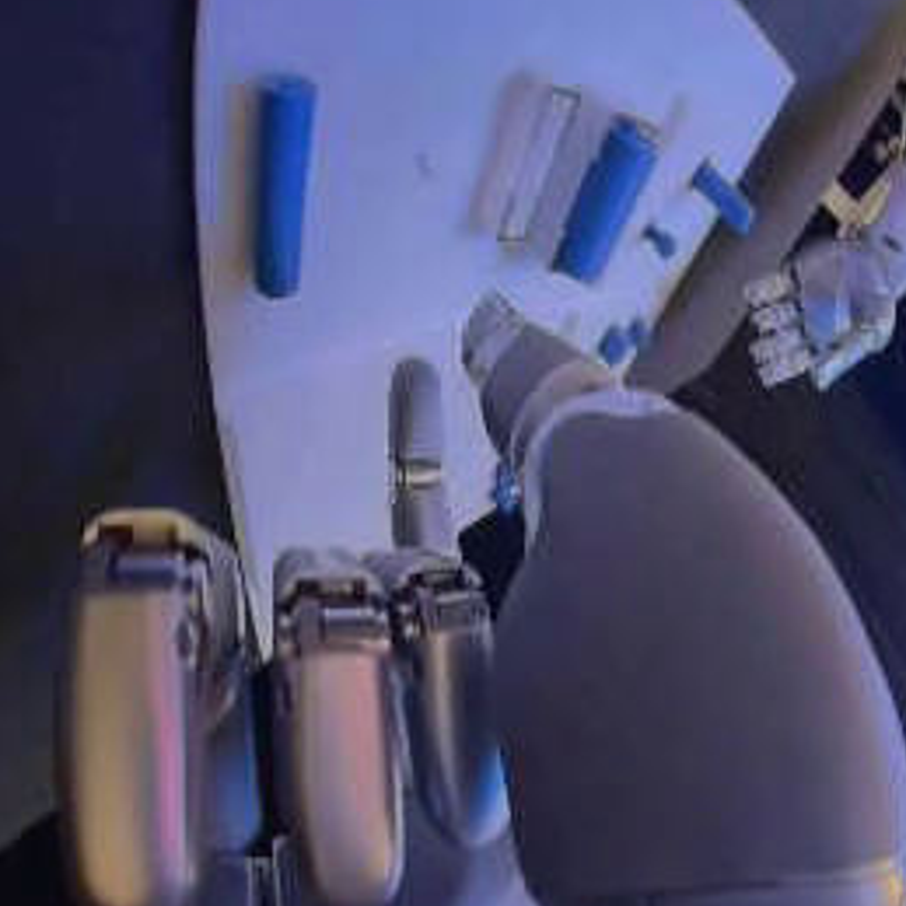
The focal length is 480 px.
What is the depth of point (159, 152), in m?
0.087
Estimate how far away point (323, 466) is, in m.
0.225
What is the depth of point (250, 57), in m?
0.086
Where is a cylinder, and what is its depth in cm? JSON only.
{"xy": [285, 187], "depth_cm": 10.3}
